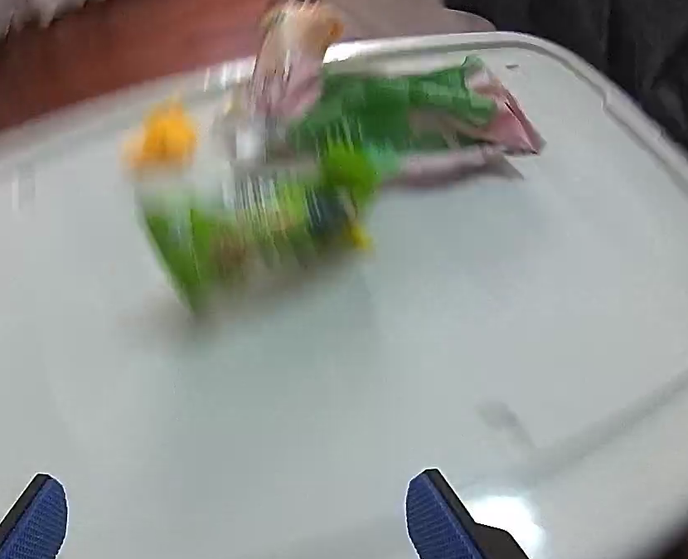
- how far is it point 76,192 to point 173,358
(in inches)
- 6.8 in.
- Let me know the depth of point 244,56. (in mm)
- 1218 mm.
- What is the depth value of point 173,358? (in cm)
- 25.4 cm.
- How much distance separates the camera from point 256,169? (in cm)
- 34.8 cm.
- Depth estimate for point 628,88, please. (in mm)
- 441 mm.
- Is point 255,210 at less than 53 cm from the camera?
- Yes.
